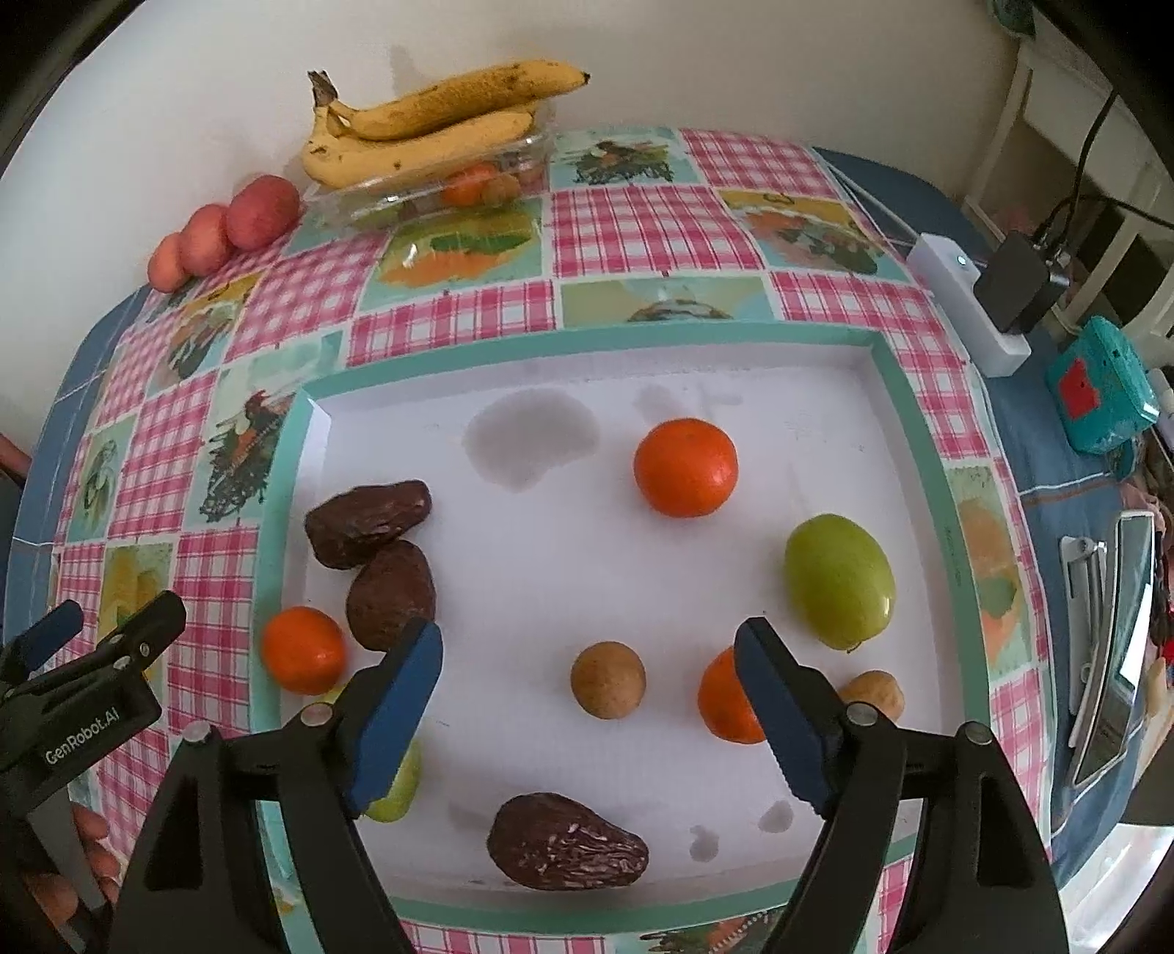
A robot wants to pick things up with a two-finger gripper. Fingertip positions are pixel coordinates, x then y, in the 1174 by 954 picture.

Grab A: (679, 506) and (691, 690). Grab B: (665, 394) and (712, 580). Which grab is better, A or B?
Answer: B

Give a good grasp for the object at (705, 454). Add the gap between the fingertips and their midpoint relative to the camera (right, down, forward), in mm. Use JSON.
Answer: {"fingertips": [[610, 455], [753, 506]], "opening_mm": 61, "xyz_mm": [38, -10, 174]}

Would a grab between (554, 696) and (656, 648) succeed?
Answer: Yes

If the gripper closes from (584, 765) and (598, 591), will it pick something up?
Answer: Yes

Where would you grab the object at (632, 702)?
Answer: [[543, 664], [672, 694]]

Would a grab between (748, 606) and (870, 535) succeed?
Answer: Yes

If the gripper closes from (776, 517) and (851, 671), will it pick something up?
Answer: Yes

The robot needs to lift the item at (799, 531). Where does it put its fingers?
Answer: [[812, 490], [830, 696]]

